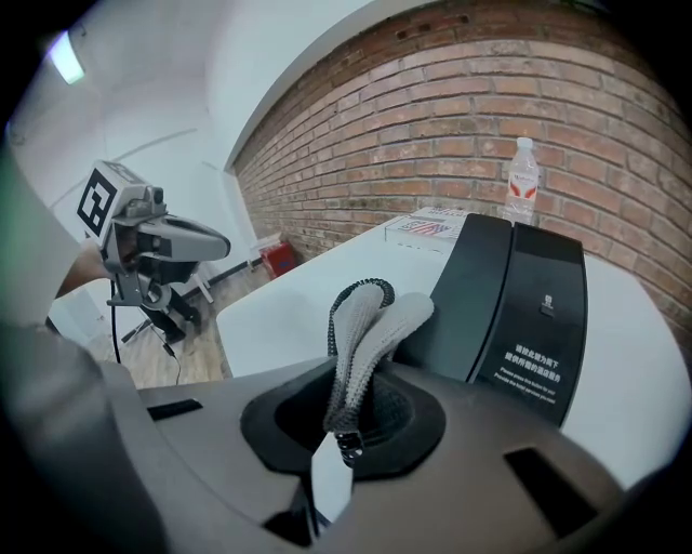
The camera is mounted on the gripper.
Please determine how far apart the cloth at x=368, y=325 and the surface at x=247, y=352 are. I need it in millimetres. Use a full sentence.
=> From the cloth at x=368, y=325 to the surface at x=247, y=352 it is 160 millimetres.
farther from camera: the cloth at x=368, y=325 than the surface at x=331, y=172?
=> no
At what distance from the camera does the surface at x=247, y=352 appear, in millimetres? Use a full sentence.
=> By my estimate, the surface at x=247, y=352 is 167 millimetres from the camera.
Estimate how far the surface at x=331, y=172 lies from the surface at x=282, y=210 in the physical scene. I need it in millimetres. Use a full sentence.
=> The real-world distance between the surface at x=282, y=210 and the surface at x=331, y=172 is approximately 686 millimetres.
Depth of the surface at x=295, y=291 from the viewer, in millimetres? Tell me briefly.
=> The surface at x=295, y=291 sits 256 millimetres from the camera.
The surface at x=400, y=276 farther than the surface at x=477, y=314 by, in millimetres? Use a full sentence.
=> Relative to the surface at x=477, y=314, the surface at x=400, y=276 is further back by 155 millimetres.
